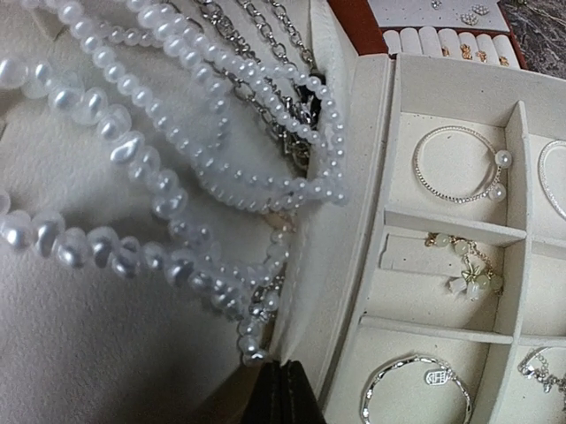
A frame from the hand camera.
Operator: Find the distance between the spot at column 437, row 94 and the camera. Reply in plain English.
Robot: From where the picture was taken, the spot at column 437, row 94 is about 15.1 cm away.
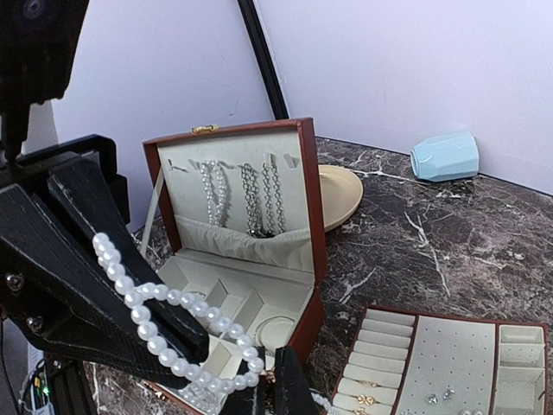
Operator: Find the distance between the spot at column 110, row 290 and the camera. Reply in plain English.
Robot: From where the picture was taken, the spot at column 110, row 290 is about 6.7 cm away.
